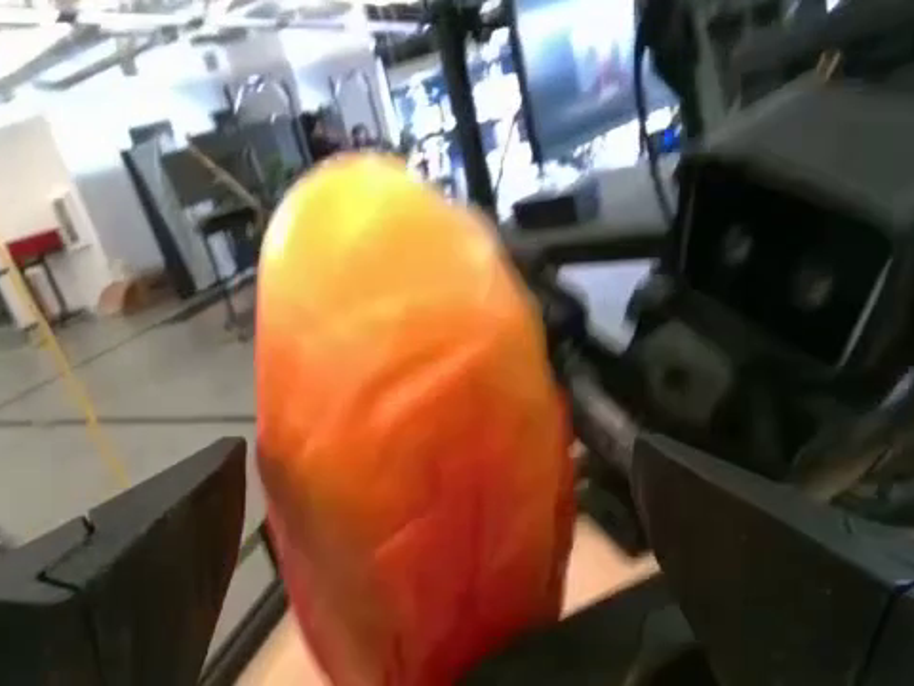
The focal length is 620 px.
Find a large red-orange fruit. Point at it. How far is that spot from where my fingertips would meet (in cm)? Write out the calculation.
Where the fingertips would meet: at (437, 456), depth ≈ 11.0 cm
Large red-orange fruit: at (416, 429), depth ≈ 8.6 cm
Forward = object depth - fingertip depth = 8.6 - 11.0 = -2.4 cm
Right of the fingertips ≈ -0.5 cm
Down from the fingertips ≈ -0.8 cm
Straight-line distance = √(forward² + right² + down²) = √((-2.4)² + (-0.5)² + (-0.8)²) = 2.6 cm
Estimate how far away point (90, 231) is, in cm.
589.6
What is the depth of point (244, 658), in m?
0.498
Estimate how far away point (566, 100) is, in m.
0.862
